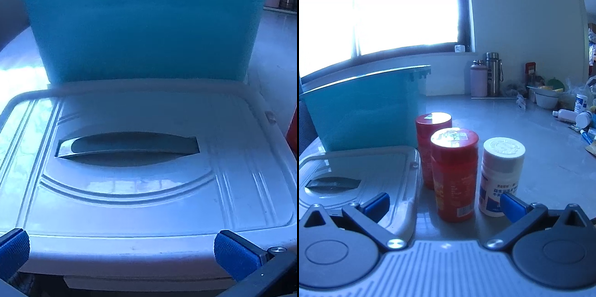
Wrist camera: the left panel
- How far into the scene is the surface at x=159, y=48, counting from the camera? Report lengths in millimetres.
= 322
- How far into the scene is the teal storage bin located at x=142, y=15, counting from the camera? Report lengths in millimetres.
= 292
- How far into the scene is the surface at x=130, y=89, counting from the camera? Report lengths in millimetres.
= 335
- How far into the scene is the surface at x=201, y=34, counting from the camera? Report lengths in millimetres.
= 308
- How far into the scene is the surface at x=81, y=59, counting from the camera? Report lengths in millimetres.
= 334
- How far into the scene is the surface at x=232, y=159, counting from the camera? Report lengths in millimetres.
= 255
